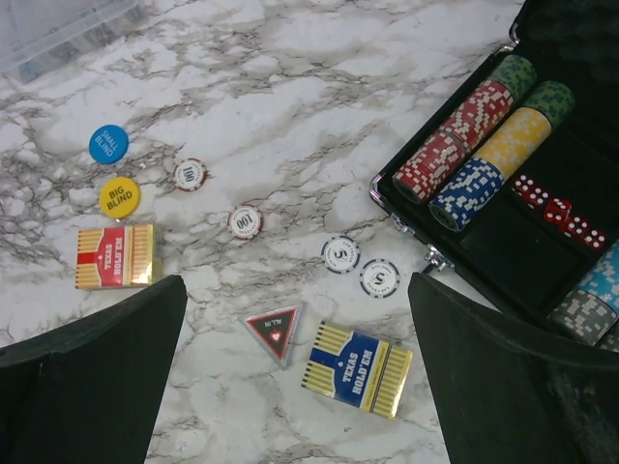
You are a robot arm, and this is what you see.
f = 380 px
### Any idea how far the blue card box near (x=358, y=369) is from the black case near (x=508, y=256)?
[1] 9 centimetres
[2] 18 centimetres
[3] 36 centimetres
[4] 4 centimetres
[2] 18 centimetres

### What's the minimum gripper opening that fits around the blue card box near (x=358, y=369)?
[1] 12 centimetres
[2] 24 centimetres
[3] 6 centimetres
[3] 6 centimetres

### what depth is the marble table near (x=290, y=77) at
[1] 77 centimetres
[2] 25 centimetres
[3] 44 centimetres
[3] 44 centimetres

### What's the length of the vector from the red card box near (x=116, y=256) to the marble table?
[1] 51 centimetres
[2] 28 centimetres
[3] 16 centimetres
[2] 28 centimetres

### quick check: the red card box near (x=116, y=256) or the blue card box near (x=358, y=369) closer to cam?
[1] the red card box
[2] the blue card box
[2] the blue card box

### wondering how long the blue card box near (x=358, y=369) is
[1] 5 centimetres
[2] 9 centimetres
[2] 9 centimetres

